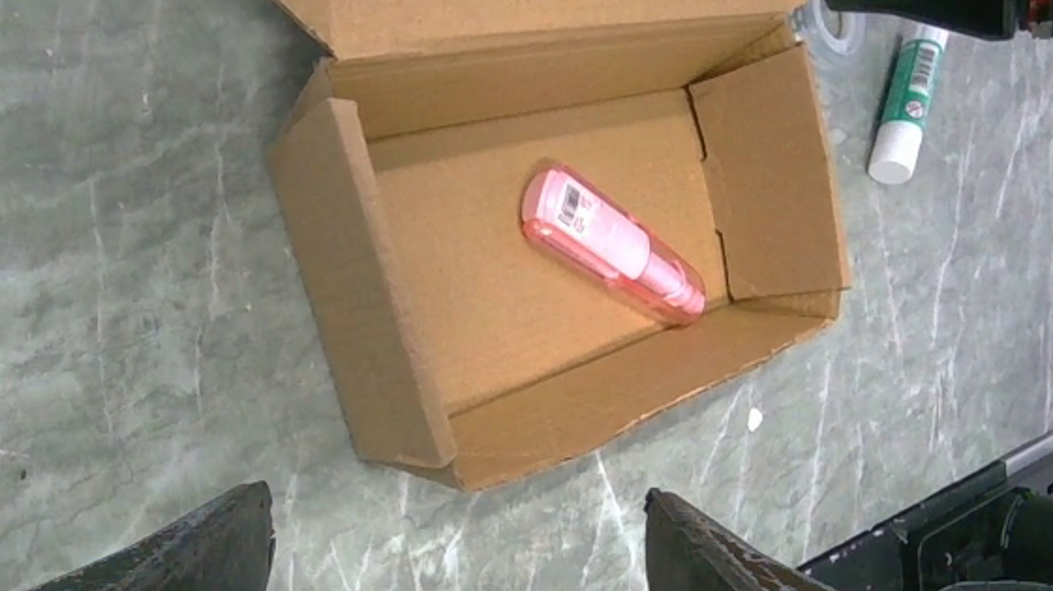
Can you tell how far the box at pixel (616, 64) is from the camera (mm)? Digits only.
262

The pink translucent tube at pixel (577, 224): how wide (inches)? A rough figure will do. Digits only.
1

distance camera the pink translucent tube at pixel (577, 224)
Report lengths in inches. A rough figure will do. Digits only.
10

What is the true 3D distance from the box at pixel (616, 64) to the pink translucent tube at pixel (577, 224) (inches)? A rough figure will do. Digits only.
2

